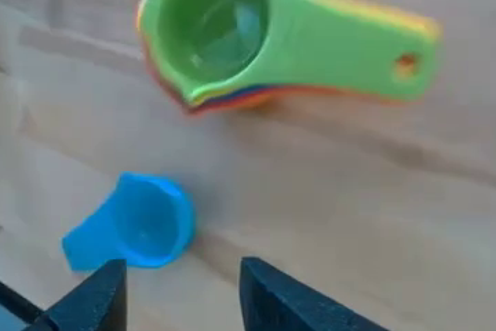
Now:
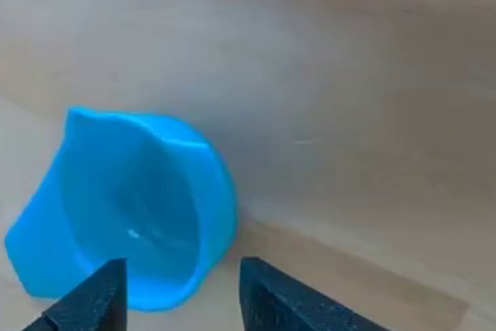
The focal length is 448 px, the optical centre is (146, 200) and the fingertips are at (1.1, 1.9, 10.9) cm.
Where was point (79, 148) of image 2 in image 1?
[124, 193]
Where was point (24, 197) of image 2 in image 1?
[78, 213]
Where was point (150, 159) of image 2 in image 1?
[158, 200]
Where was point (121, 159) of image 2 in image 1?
[143, 199]
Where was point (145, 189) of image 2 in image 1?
[154, 210]
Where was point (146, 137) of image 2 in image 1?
[160, 186]
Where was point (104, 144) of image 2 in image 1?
[138, 187]
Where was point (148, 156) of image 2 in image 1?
[157, 198]
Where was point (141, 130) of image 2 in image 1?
[158, 182]
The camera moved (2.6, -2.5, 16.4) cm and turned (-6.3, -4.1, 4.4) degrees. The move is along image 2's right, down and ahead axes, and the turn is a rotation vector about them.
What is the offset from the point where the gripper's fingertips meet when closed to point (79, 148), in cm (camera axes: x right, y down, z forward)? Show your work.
In image 1: (124, 193)
Lens distortion: small
Without the rotation = (124, 193) rotated by (6.3, 4.1, -4.4) degrees = (154, 144)
Shift in x = 154 - 79 = 75 px
Pixels from centre = 154 - 146 = 8 px
Depth = (focal length * move right - pixels from centre * move ahead) / shift = (448 * 2.6 - 8 * 16.4) / 75 = (1164.8 - 131.2) / 75 = 1033.6 / 75 = 13.8 cm
Right of the camera = (x - centre x) * depth / focal length = (79 - 146) * 13.8 / 448 = -2.1 cm
Down from the camera = (y - centre y) * depth / focal length = (148 - 200) * 13.8 / 448 = -1.6 cm
Offset = (right, down, depth) - fingertips = (-2.1, -1.6, 13.8) - (1.1, 1.9, 10.9) = (-3.2, -3.5, 2.9) cm
Between the fingers? no
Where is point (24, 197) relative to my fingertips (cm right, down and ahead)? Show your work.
In image 1: (78, 213)
Lens distortion: small
Without the rotation = (78, 213) rotated by (6.3, 4.1, -4.4) degrees = (110, 168)
Shift in x = 110 - 24 = 86 px
Pixels from centre = 110 - 146 = -36 px
Depth = (focal length * move right - pixels from centre * move ahead) / shift = (448 * 2.6 - (-36) * 16.4) / 86 = (1164.8 - (-590.4)) / 86 = 1755.2 / 86 = 20.4 cm
Right of the camera = (x - centre x) * depth / focal length = (24 - 146) * 20.4 / 448 = -5.6 cm
Down from the camera = (y - centre y) * depth / focal length = (197 - 200) * 20.4 / 448 = -0.1 cm
Offset = (right, down, depth) - fingertips = (-5.6, -0.1, 20.4) - (1.1, 1.9, 10.9) = (-6.7, -2.0, 9.5) cm
Between the fingers? no
